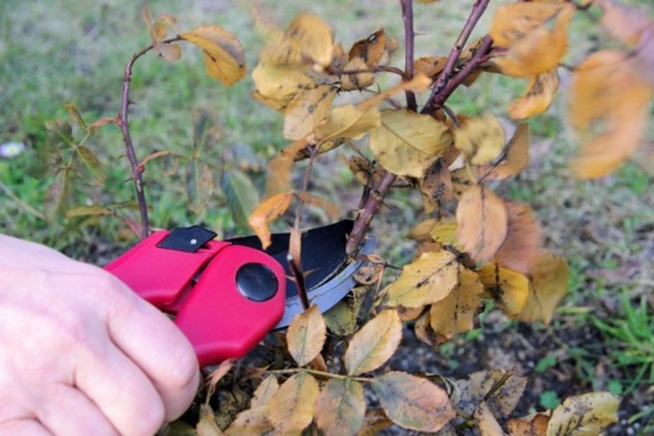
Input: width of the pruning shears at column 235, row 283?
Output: Approximately 5.3 centimeters.
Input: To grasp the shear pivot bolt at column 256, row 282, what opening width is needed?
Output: Approximately 2.1 centimeters.
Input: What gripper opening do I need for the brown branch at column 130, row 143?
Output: Approximately 0.4 centimeters.
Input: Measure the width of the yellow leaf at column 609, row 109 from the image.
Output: Approximately 2.4 centimeters.
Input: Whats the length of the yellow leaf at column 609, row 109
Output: Approximately 4.0 centimeters.
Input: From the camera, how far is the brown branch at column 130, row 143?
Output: Approximately 60.2 centimeters.
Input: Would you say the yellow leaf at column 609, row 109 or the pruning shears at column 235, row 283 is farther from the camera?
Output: The pruning shears.
